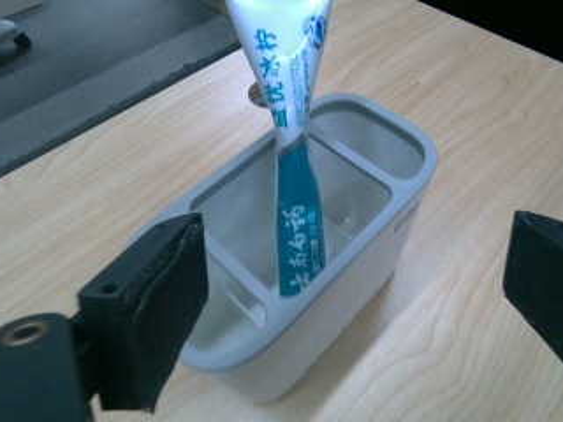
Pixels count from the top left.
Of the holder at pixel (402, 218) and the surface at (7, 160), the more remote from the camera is the surface at (7, 160).
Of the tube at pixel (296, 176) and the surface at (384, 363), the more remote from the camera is the surface at (384, 363).
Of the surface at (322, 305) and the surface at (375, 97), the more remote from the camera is the surface at (375, 97).
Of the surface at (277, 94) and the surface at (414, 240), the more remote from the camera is the surface at (414, 240).
